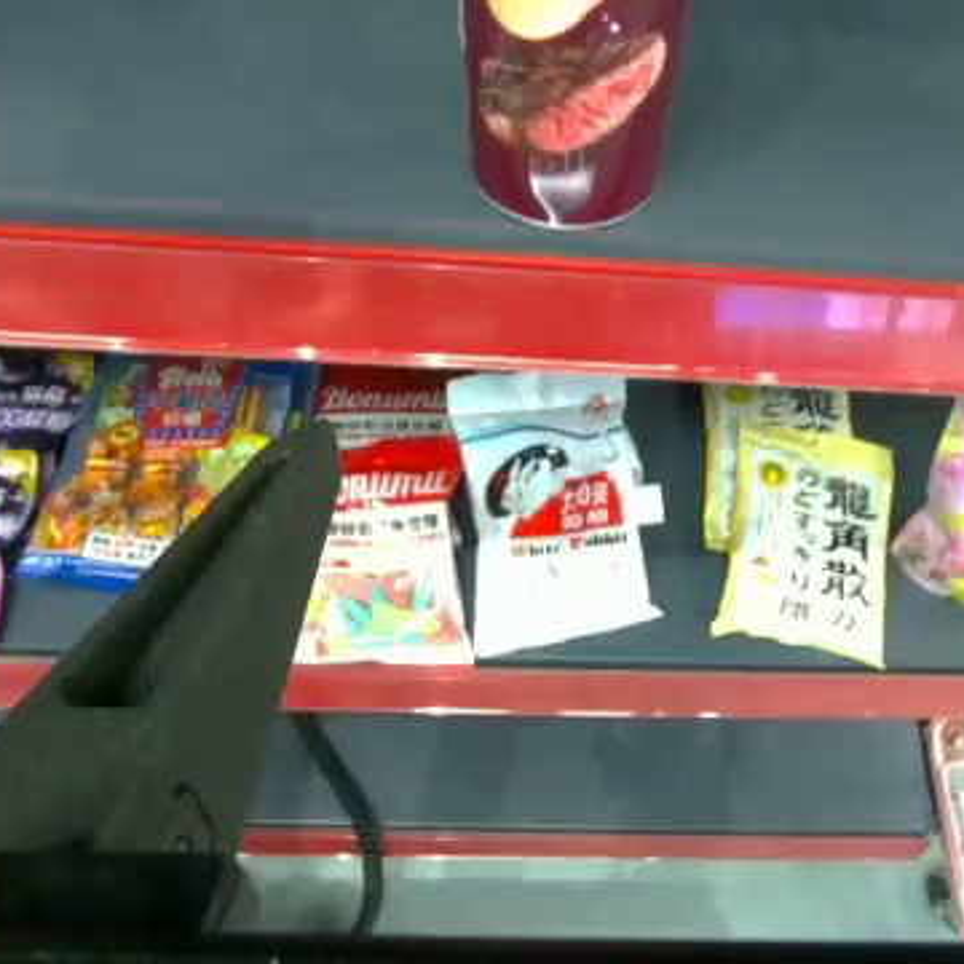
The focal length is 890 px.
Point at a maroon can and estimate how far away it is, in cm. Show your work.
Position in the image: (566, 97)
Endpoints: (469, 115), (668, 115)
Span in pixels = 668 - 469 = 199 px
Real span ≈ 6.1 cm
Distance = focal length · real span / span in pixels = 890 · 6.1 / 199 = 27.3 cm
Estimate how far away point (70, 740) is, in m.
0.073
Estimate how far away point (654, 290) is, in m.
0.293
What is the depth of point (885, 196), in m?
0.313
